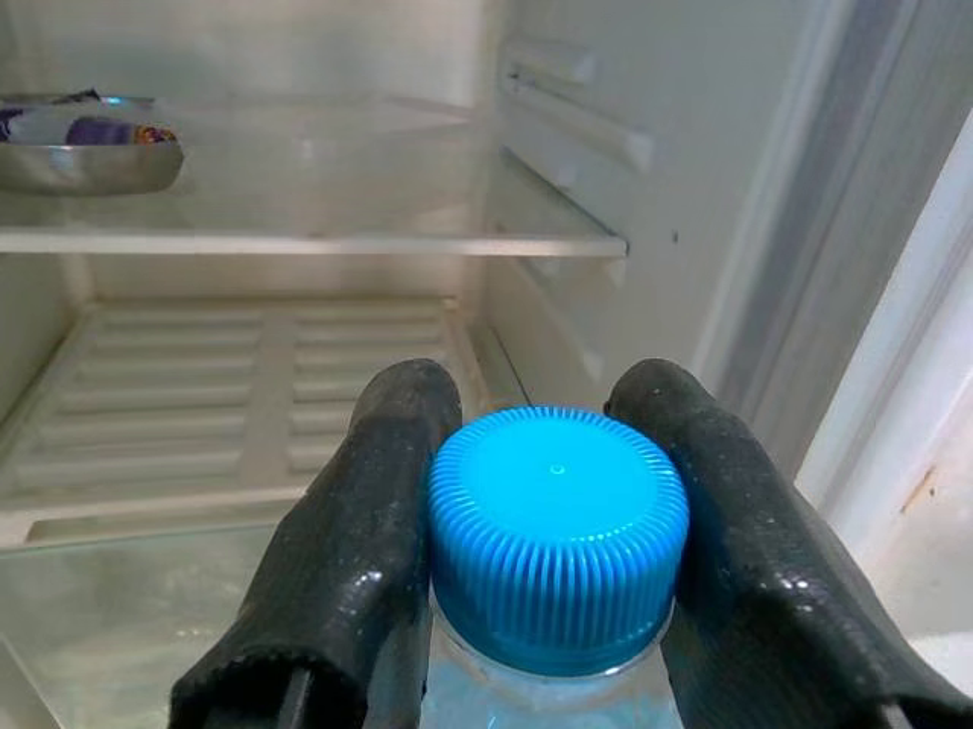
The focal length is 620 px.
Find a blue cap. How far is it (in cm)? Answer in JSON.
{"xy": [558, 512], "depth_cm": 6.6}
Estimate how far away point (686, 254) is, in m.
0.285
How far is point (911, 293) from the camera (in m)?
0.181
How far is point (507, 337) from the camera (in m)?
0.546
